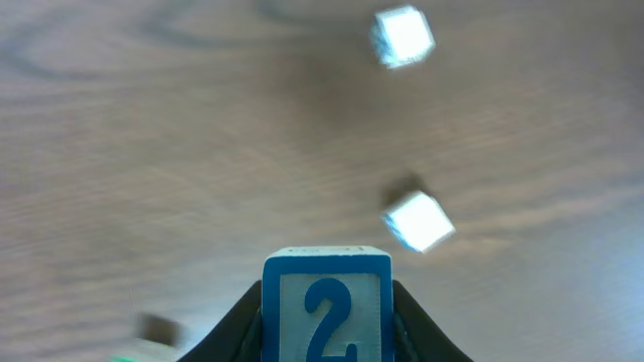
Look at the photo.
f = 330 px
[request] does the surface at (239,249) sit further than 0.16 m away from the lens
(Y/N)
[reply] Y.
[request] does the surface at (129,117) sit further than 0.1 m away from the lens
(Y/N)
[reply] Y.
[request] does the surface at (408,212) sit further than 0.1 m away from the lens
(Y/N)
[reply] Y.
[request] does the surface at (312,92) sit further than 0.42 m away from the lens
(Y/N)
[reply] N.
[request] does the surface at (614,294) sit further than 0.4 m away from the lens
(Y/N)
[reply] N.
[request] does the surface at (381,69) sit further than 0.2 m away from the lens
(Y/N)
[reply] Y.
